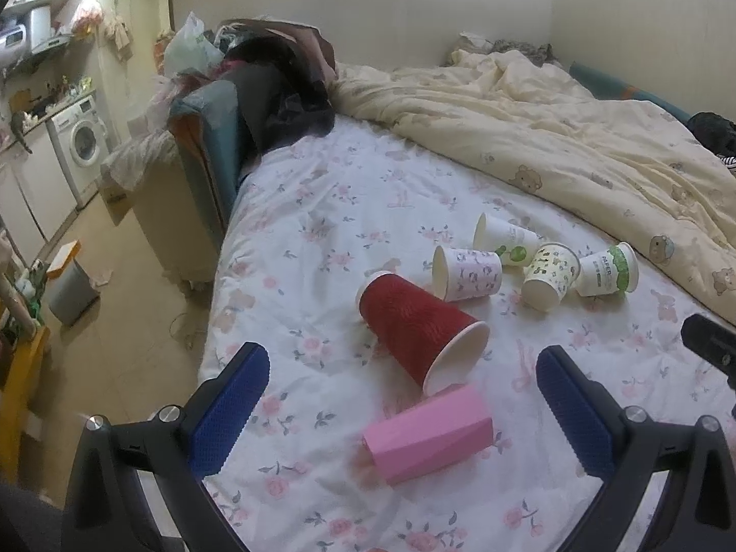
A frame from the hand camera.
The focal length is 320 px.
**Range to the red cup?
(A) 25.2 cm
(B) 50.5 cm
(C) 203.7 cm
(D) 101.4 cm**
A

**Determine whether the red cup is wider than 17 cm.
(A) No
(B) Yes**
A

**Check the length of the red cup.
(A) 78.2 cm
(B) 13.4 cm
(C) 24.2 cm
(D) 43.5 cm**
B

